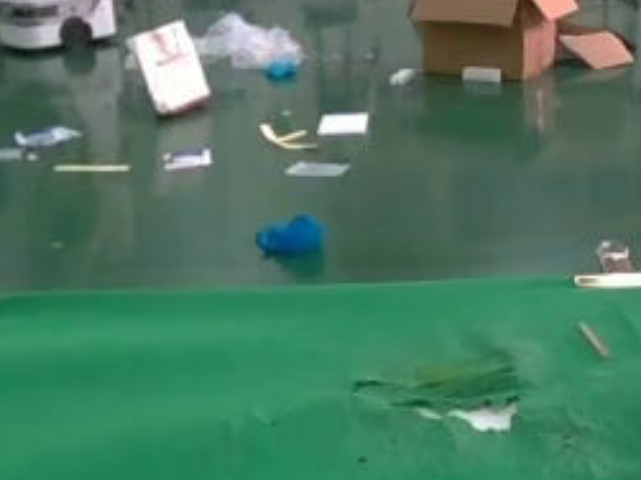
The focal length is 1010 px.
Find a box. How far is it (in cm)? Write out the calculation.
Location: (473, 26)
Edge pixels: (422, 29), (555, 29)
Span in pixels = 555 - 422 = 133 px
Actual span ≈ 54.7 cm
Distance from the camera = focal length × actual span / span in pixels = 1010 × 54.7 / 133 = 415.4 cm
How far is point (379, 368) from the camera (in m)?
0.688
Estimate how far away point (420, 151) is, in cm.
338.3
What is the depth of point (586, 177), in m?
3.134
